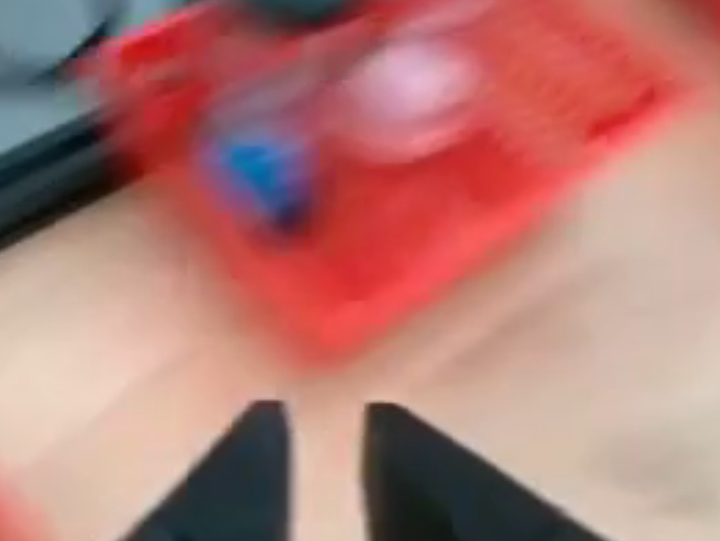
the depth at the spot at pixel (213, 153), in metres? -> 0.264 m
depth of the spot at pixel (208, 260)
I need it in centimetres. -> 28.2 cm
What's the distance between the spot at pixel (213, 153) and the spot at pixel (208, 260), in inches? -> 1.5 in
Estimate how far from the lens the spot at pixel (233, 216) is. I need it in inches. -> 9.6 in
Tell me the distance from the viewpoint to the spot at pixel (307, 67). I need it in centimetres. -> 24.7 cm
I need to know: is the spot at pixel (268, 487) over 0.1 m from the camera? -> No
